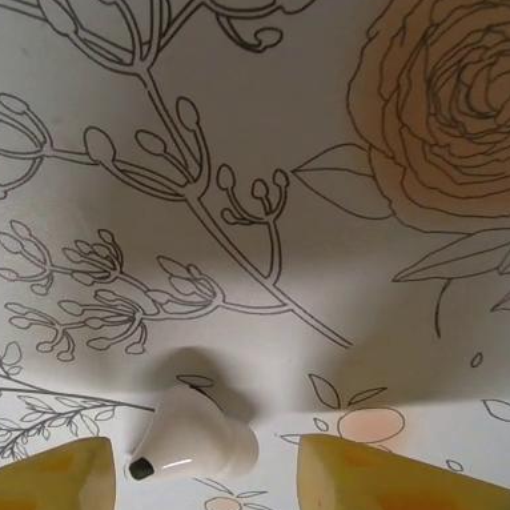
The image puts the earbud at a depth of 0.091 m.
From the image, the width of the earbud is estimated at 0.016 m.
